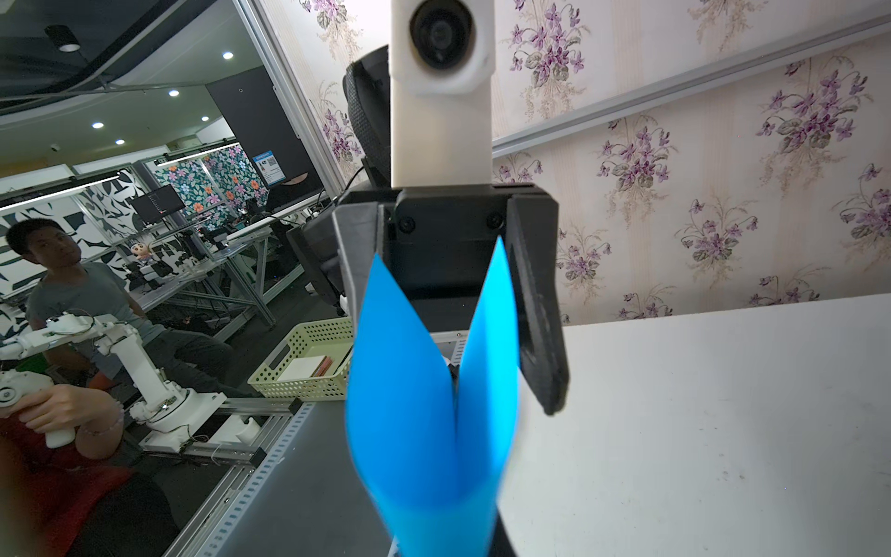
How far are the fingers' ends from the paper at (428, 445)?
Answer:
roughly 3 centimeters
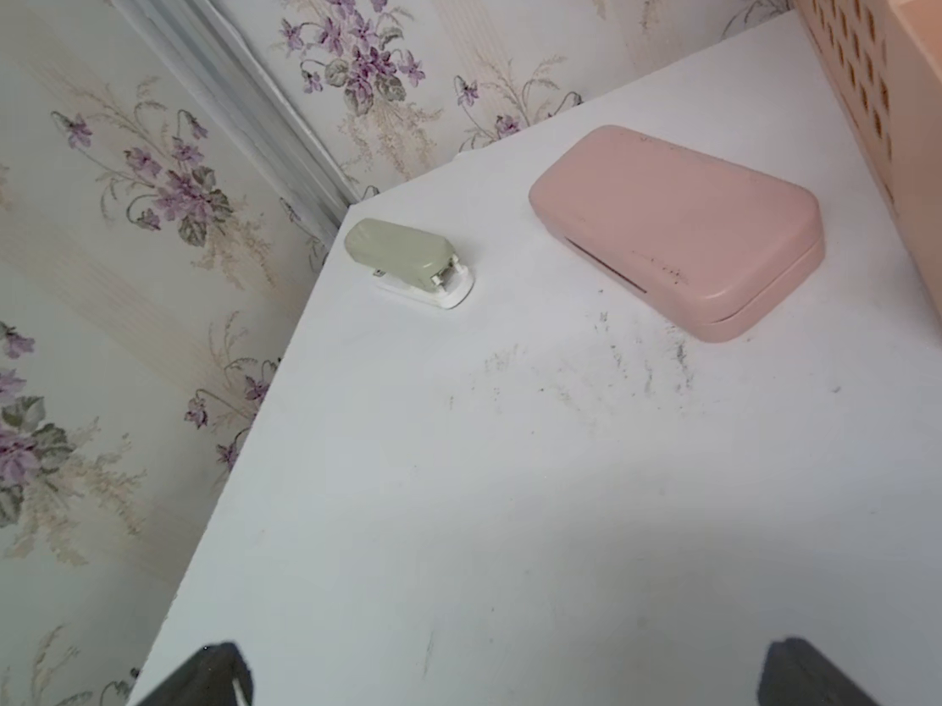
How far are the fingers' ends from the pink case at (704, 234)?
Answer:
roughly 20 centimeters
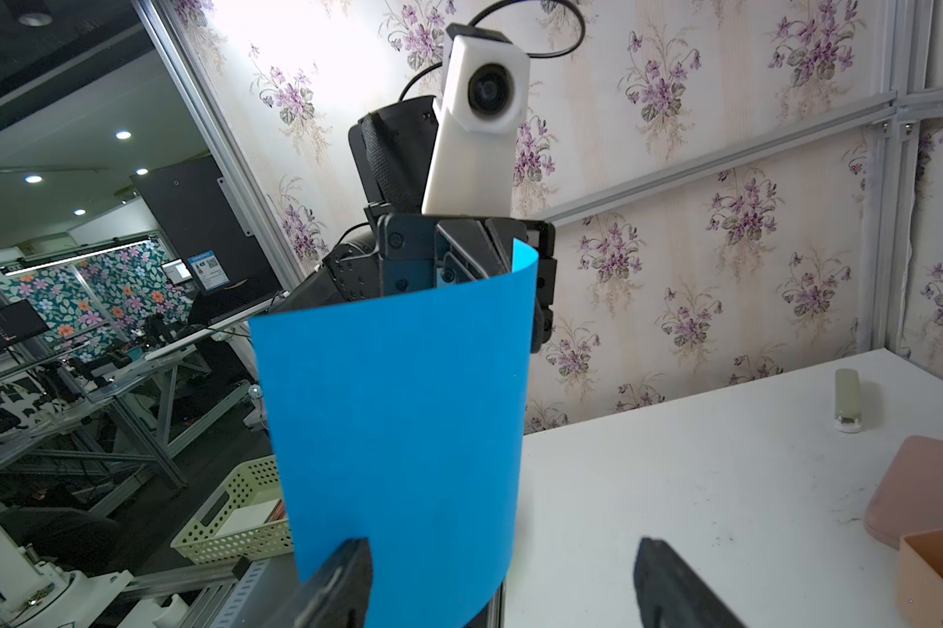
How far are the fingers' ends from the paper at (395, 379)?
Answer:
roughly 5 centimeters
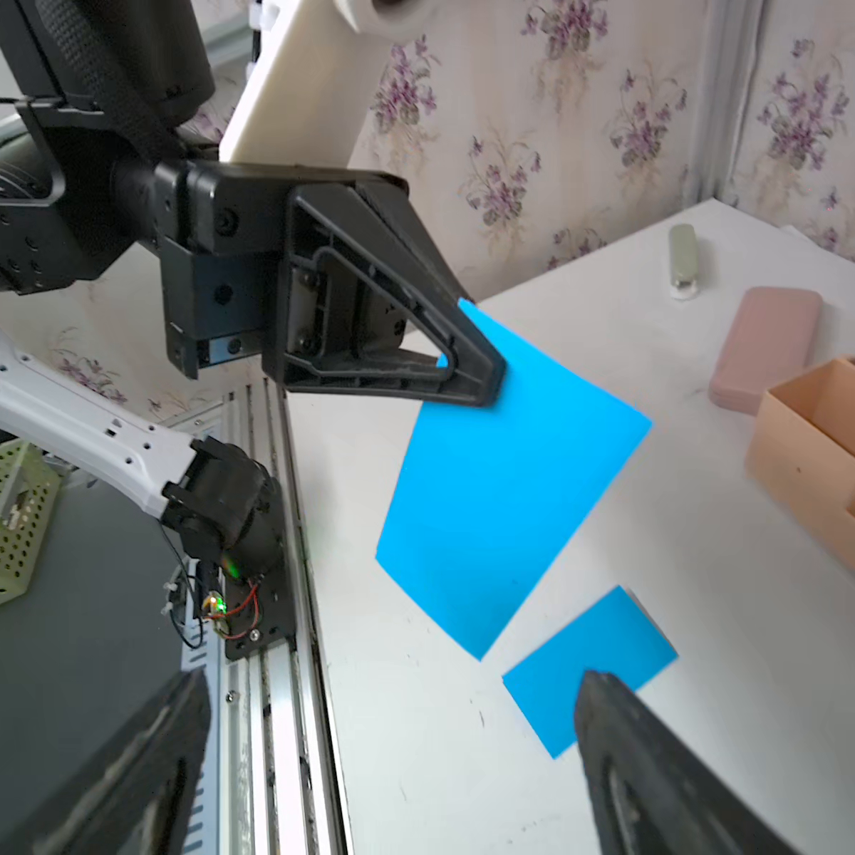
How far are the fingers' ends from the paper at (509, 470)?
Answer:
roughly 7 centimeters
